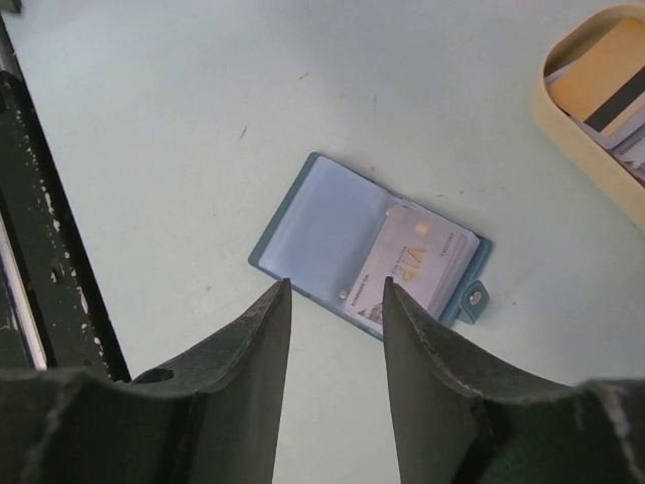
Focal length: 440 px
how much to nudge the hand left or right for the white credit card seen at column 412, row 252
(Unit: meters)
Right: 0.054 m.

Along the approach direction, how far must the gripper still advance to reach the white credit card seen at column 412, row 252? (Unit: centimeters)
11.1 cm.

